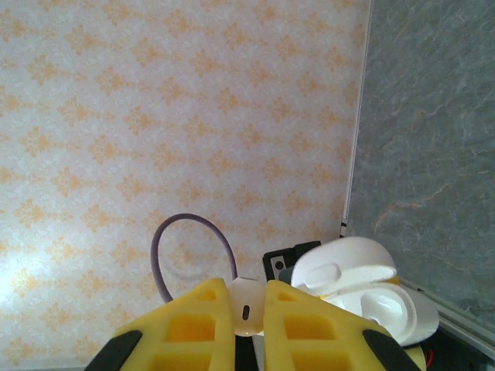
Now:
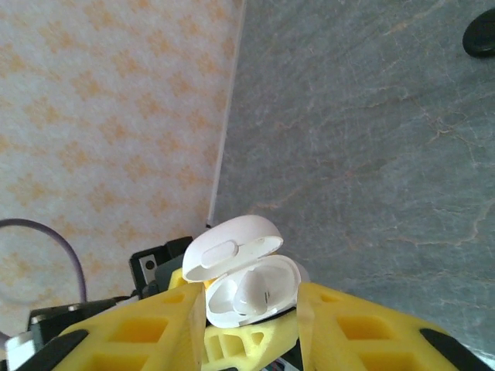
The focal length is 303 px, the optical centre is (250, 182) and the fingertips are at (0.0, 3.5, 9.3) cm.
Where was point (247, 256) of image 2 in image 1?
[357, 279]
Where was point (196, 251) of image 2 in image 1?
[303, 268]
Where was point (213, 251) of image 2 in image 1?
[316, 272]
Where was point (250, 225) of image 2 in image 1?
[359, 249]
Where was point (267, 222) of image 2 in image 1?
[379, 248]
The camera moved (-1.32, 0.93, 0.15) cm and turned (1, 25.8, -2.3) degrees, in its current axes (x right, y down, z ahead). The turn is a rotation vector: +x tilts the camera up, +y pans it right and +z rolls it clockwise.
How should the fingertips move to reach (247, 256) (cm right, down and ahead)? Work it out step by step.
In image 1: (357, 279)
Lens distortion: small
Without the rotation = (357, 279) rotated by (-1, -25.8, 2.3) degrees = (213, 281)
Disparity in x = 213 − 247 = -34 px
Pixels from centre = 213 − 250 = -37 px
Depth = (focal length × move right − pixels from centre × move ahead) / disparity = (303 × (-1.32) − (-37) × 0.15) / (-34) = (-399.96 − (-5.55)) / (-34) = -394.41 / (-34) = 11.6 cm
Right of the camera = (x − centre x) × depth / focal length = (247 − 250) × 11.6 / 303 = -0.1 cm
Down from the camera = (y − centre y) × depth / focal length = (256 − 182) × 11.6 / 303 = 2.8 cm
From the fingertips = (right, down, depth) − fingertips = (-0.1, 2.8, 11.6) − (0.0, 3.5, 9.3) = (-0.1, -0.7, 2.3) cm
Between the fingers? no
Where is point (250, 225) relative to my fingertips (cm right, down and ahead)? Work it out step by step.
In image 1: (359, 249)
Lens distortion: small
Without the rotation = (359, 249) rotated by (-1, -25.8, 2.3) degrees = (216, 252)
Disparity in x = 216 − 250 = -34 px
Pixels from centre = 216 − 250 = -34 px
Depth = (focal length × move right − pixels from centre × move ahead) / disparity = (303 × (-1.32) − (-34) × 0.15) / (-34) = (-399.96 − (-5.1)) / (-34) = -394.86 / (-34) = 11.6 cm
Right of the camera = (x − centre x) × depth / focal length = (250 − 250) × 11.6 / 303 = 0.0 cm
Down from the camera = (y − centre y) × depth / focal length = (225 − 182) × 11.6 / 303 = 1.6 cm
From the fingertips = (right, down, depth) − fingertips = (0.0, 1.6, 11.6) − (0.0, 3.5, 9.3) = (0.0, -1.9, 2.3) cm
Between the fingers? no
